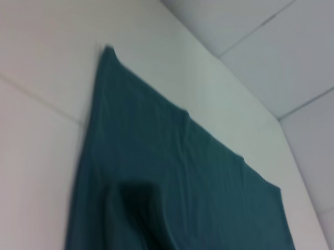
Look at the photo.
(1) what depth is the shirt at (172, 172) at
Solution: approximately 44.1 cm
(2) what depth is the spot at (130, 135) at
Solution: approximately 41.0 cm
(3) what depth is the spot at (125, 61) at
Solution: approximately 50.7 cm
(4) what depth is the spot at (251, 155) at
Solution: approximately 74.4 cm
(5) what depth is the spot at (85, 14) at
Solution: approximately 49.0 cm
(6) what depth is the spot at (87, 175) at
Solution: approximately 31.7 cm
